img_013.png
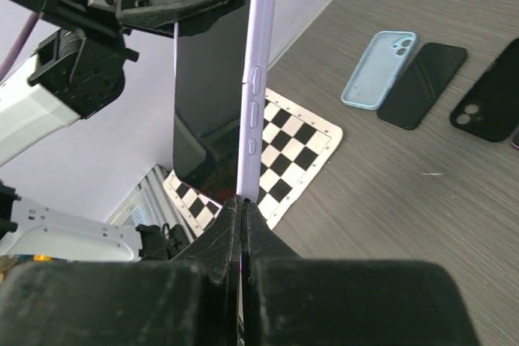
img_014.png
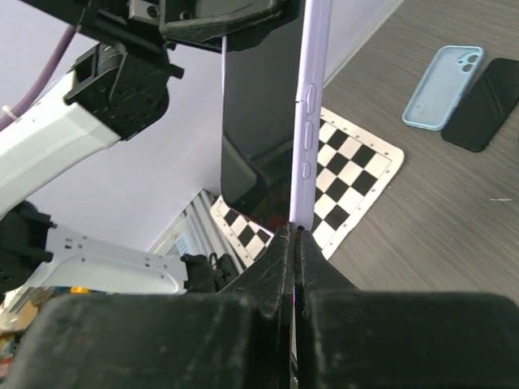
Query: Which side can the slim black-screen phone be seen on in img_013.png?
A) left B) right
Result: B
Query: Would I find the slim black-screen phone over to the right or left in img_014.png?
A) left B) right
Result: B
